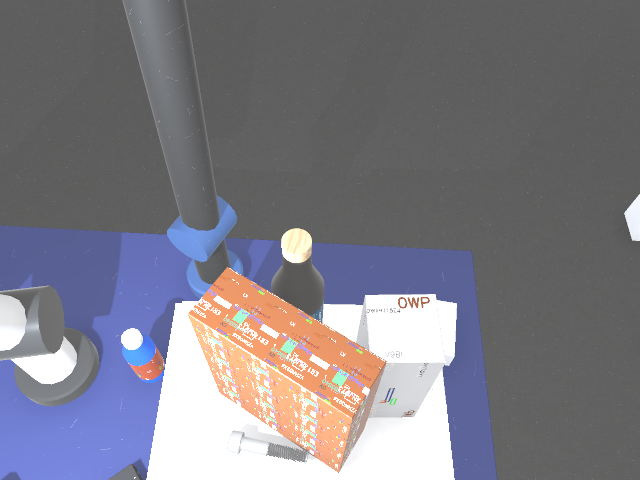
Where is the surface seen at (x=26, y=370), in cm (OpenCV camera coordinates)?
(-45.6, 20.3, 87.8)

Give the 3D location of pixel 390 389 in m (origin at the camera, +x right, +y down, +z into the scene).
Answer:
(0.075, 0.159, 0.601)

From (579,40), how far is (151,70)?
2402 mm

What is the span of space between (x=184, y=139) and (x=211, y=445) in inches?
14.72

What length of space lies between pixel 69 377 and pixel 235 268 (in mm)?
333

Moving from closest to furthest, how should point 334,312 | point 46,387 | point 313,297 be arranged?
point 313,297 → point 334,312 → point 46,387

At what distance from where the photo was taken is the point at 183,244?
91.5 centimetres

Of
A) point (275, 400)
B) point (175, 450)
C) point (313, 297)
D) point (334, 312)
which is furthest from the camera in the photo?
point (334, 312)

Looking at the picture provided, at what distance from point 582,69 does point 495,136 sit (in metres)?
0.585

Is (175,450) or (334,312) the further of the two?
(334,312)

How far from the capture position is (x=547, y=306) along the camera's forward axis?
1.781 m

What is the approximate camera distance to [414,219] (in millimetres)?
1951

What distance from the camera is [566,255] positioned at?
1.885 metres

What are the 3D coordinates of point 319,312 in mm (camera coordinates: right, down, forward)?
(-1, 84, 653)

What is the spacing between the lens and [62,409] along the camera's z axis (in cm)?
94.3

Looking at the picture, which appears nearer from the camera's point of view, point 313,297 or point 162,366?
point 313,297

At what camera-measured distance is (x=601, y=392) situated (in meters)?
1.634

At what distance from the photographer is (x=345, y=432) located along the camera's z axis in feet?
1.659

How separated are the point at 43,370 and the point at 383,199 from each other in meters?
1.336

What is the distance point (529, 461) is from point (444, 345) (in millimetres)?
779

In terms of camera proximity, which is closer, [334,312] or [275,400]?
[275,400]

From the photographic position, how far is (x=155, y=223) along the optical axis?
191.9cm

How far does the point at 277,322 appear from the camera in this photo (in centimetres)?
50.9
